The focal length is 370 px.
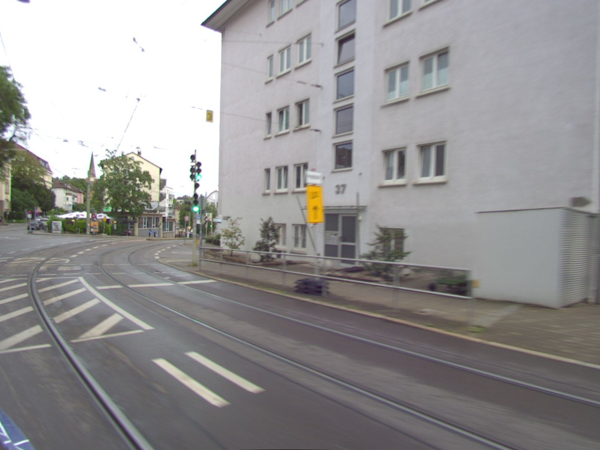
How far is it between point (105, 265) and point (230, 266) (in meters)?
5.33

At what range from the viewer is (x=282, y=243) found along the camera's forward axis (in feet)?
59.8

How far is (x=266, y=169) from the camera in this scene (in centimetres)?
1937

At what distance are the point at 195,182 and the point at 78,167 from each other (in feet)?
66.7

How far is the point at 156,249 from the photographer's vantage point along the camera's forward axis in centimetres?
2980

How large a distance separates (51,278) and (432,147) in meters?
13.0

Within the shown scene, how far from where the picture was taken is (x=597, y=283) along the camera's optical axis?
8.92m

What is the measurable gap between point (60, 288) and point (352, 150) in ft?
34.9

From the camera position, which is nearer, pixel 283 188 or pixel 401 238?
pixel 401 238

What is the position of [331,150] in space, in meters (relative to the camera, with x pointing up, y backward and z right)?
(2.98, -15.52, 1.31)

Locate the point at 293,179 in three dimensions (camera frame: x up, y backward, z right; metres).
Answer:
(2.07, -17.52, -0.30)

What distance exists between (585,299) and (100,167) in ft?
223

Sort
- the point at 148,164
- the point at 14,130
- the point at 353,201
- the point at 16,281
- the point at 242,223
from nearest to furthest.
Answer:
the point at 16,281
the point at 353,201
the point at 242,223
the point at 14,130
the point at 148,164

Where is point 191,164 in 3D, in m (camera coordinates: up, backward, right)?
(2.64, -16.49, -4.85)

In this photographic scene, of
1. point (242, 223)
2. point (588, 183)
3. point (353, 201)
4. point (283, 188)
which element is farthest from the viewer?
point (242, 223)

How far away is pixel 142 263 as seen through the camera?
1726cm

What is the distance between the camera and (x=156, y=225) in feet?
247

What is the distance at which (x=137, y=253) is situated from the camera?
25.1 m

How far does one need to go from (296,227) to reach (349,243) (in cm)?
360

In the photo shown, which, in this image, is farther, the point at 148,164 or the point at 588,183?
the point at 148,164

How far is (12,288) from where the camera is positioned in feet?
29.7

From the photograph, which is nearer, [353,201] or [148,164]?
[353,201]

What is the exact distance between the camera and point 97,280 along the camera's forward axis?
1083cm
